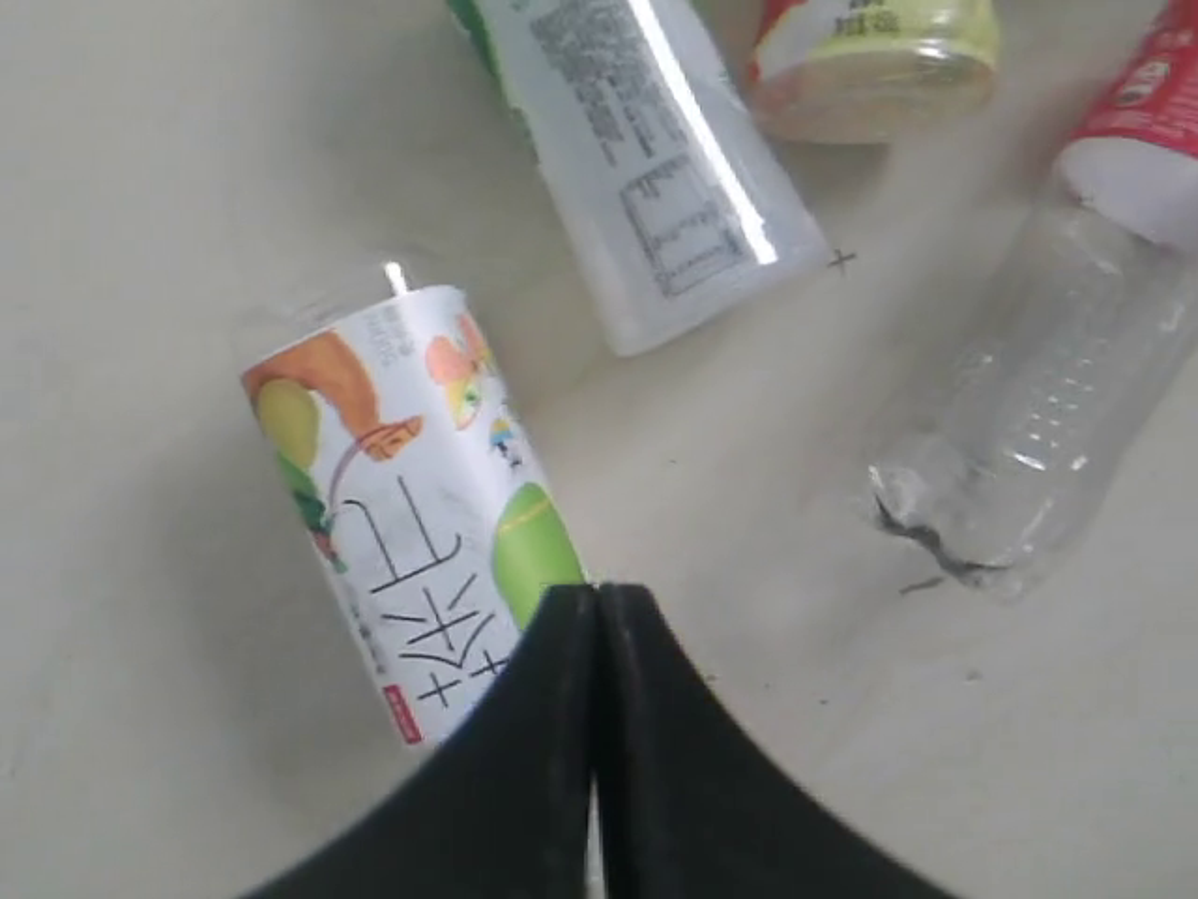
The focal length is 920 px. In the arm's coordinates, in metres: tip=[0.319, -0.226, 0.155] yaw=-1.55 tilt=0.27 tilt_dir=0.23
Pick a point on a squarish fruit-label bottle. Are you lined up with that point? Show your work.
Squarish fruit-label bottle: at (403, 515)
Going straight down, the gripper lands at: (632, 456)
Gap right in the picture ≈ -0.057 m
Gap up in the picture ≈ -0.006 m
Picture right, in the arm's axes = (cos(yaw), sin(yaw)) = (cos(-1.55), sin(-1.55)) = (0.021, -1.000)
Picture up, in the arm's axes = (-sin(yaw), cos(yaw)) = (1.000, 0.021)
Move = gap right × picture right + gap up × picture up = -0.057 × (0.021, -1.000) + (-0.006) × (1.000, 0.021) = (-0.007, 0.057) m
Target = tip + move = (0.319, -0.226) + (-0.007, 0.057) = (0.312, -0.169) m
Length of the move = √((-0.007)² + 0.057²) = 0.057 m
Lined up (within 0.02 m)? 0.057 ≥ 0.02, so no
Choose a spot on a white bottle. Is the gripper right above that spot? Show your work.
White bottle: at (646, 158)
Going straight down, the gripper lands at: (632, 456)
Gap right in the picture ≈ 0.005 m
Gap up in the picture ≈ 0.083 m
Picture right, in the arm's axes = (cos(yaw), sin(yaw)) = (cos(-1.55), sin(-1.55)) = (0.021, -1.000)
Picture up, in the arm's axes = (-sin(yaw), cos(yaw)) = (1.000, 0.021)
Move = gap right × picture right + gap up × picture up = 0.005 × (0.021, -1.000) + 0.083 × (1.000, 0.021) = (0.083, -0.003) m
Target = tip + move = (0.319, -0.226) + (0.083, -0.003) = (0.402, -0.229) m
Length of the move = √(0.083² + (-0.003)²) = 0.083 m
Lined up (within 0.02 m)? 0.083 ≥ 0.02, so no
